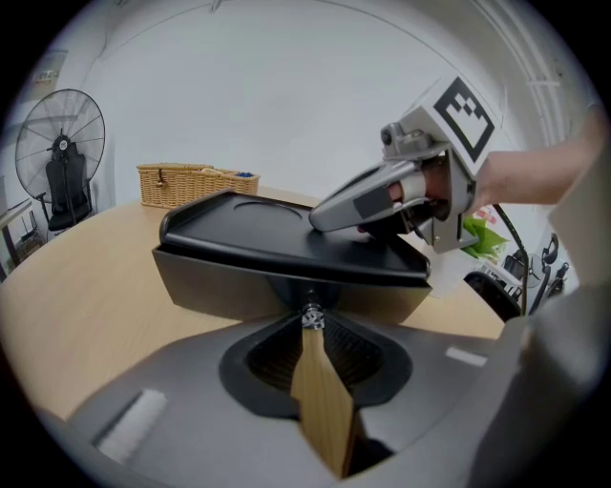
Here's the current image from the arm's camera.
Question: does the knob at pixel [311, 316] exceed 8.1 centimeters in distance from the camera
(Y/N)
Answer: Y

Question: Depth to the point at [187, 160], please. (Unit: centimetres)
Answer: 63.9

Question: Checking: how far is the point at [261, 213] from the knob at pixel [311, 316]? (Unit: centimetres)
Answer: 11.7

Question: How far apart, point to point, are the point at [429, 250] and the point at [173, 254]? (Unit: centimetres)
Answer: 34.2

